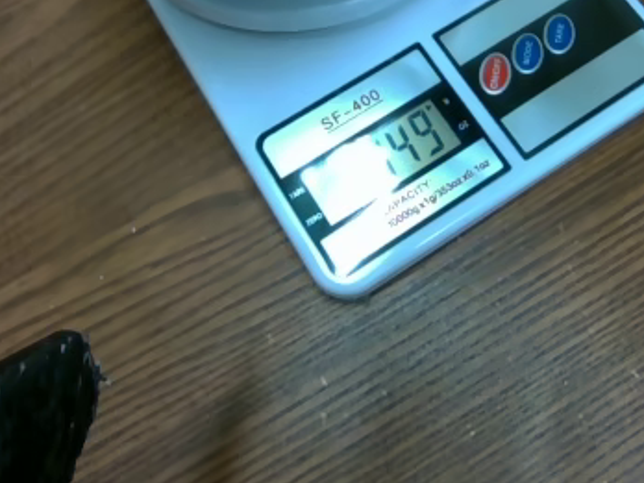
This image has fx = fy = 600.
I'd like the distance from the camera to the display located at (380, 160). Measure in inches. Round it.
8 in
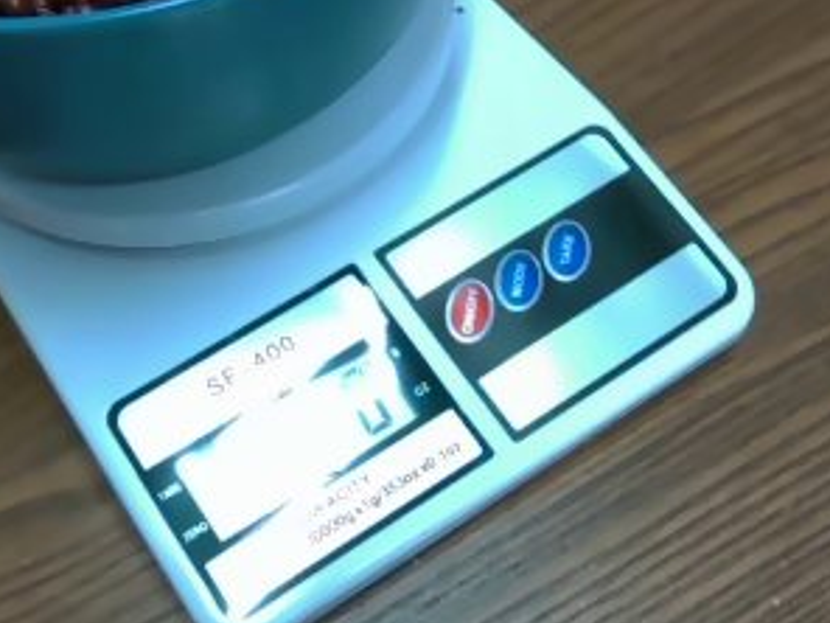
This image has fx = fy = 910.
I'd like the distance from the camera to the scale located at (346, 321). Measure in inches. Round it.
8 in
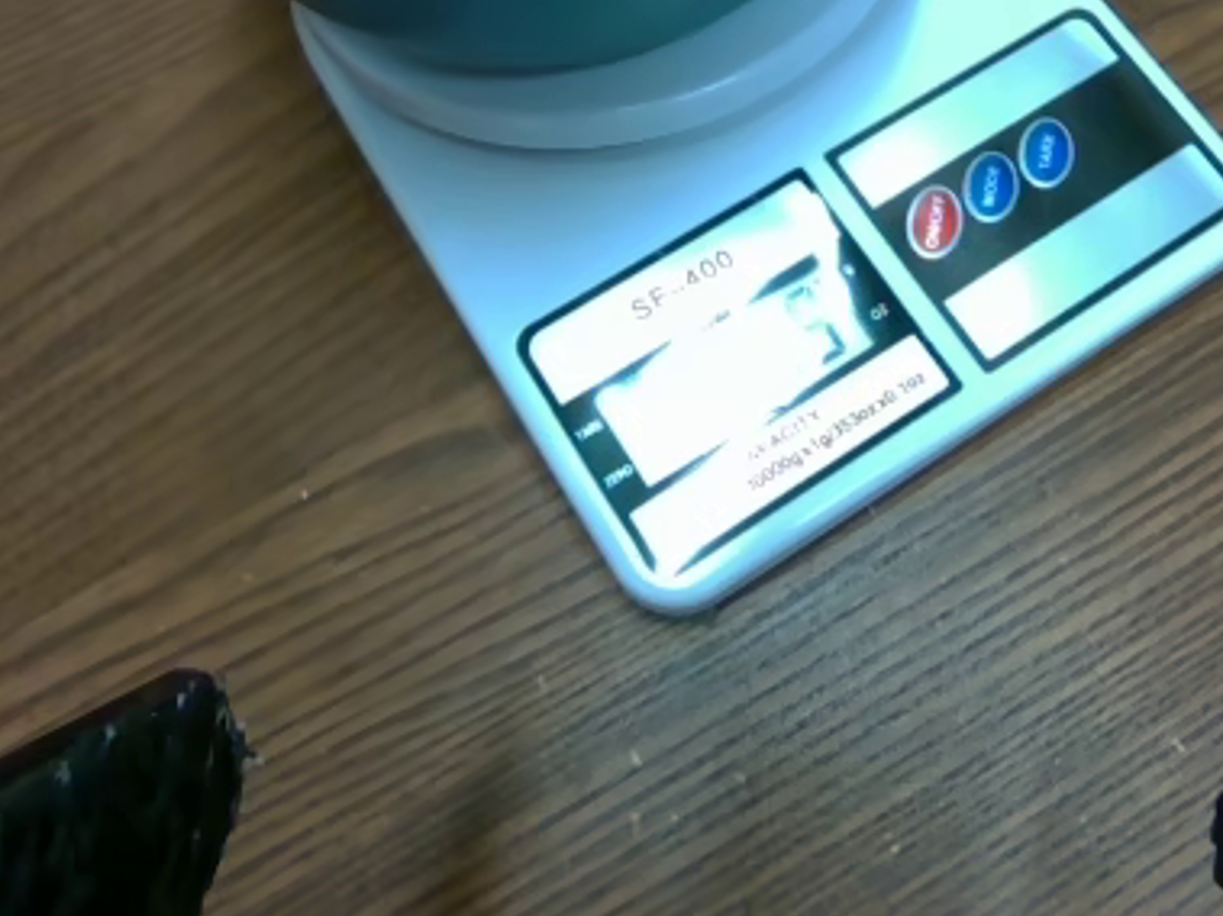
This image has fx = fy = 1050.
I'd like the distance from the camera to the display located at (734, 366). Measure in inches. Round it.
8 in
